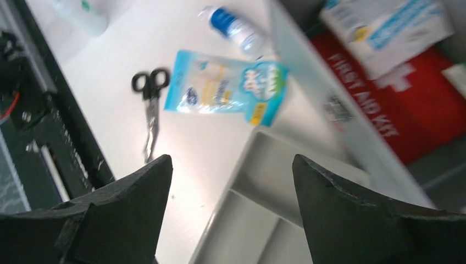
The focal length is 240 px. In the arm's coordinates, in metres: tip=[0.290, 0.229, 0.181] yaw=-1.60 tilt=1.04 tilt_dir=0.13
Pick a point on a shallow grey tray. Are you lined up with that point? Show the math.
Shallow grey tray: pixel (215, 213)
Going straight down, the gripper lands at: (265, 161)
Error right in the picture ≈ -0.061 m
Error up in the picture ≈ -0.065 m
Picture right, in the arm's axes = (cos(yaw), sin(yaw)) = (cos(-1.60), sin(-1.60)) = (-0.029, -1.000)
Picture up, in the arm's axes = (-sin(yaw), cos(yaw)) = (1.000, -0.029)
Move = error right × picture right + error up × picture up = -0.061 × (-0.029, -1.000) + (-0.065) × (1.000, -0.029) = (-0.063, 0.063) m
Target = tip + move = (0.290, 0.229) + (-0.063, 0.063) = (0.227, 0.292) m
Length of the move = √((-0.063)² + 0.063²) = 0.089 m
Lined up (within 0.02 m)? 0.089 ≥ 0.02, so no
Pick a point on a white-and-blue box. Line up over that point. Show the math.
White-and-blue box: pixel (385, 27)
Going straight down, the gripper lands at: (265, 161)
Error right in the picture ≈ 0.135 m
Error up in the picture ≈ 0.138 m
Picture right, in the arm's axes = (cos(yaw), sin(yaw)) = (cos(-1.60), sin(-1.60)) = (-0.029, -1.000)
Picture up, in the arm's axes = (-sin(yaw), cos(yaw)) = (1.000, -0.029)
Move = error right × picture right + error up × picture up = 0.135 × (-0.029, -1.000) + 0.138 × (1.000, -0.029) = (0.134, -0.139) m
Target = tip + move = (0.290, 0.229) + (0.134, -0.139) = (0.424, 0.090) m
Length of the move = √(0.134² + (-0.139)²) = 0.193 m
Lined up already (within 0.02 m)? 0.193 ≥ 0.02, so no
